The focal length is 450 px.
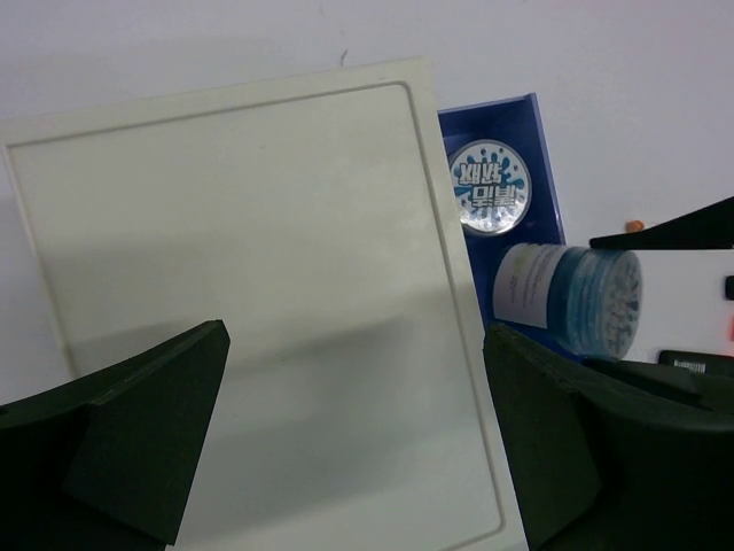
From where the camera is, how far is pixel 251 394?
18.5cm

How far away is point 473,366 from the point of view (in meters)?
0.20

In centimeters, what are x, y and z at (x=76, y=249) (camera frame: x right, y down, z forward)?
(-11.3, -1.0, 17.0)

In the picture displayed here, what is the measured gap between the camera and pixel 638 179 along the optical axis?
40.5 cm

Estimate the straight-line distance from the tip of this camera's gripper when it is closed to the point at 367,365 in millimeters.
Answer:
50

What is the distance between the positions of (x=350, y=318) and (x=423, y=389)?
4.6cm

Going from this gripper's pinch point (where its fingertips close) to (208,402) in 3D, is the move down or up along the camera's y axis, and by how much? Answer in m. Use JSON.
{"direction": "down", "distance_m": 0.019}

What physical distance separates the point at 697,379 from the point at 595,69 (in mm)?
295

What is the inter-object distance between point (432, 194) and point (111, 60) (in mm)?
266

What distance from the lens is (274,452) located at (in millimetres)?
187

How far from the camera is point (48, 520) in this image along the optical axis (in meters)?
0.07

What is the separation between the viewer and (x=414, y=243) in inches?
7.79

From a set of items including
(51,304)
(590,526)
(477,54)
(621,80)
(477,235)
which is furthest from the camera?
(621,80)

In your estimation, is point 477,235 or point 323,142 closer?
point 323,142

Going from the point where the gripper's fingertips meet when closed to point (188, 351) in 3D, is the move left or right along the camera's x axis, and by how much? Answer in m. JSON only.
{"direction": "left", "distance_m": 0.042}

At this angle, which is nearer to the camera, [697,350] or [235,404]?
[235,404]

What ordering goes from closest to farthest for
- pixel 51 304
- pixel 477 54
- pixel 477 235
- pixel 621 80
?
pixel 51 304, pixel 477 235, pixel 477 54, pixel 621 80

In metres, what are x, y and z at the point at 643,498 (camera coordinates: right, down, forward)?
(0.038, 0.031, 0.063)

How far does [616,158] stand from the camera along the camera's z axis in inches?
15.73

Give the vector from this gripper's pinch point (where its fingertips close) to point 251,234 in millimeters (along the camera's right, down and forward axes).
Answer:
(-42, -35, 35)

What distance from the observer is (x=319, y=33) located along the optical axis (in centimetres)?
34.3

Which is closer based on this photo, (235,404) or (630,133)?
(235,404)

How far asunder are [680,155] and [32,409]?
50.2 centimetres

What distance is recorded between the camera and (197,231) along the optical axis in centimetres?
17.9

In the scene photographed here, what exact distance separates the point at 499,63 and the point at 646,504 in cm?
38.2

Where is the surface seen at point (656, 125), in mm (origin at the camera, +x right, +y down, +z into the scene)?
(262, -138, 408)
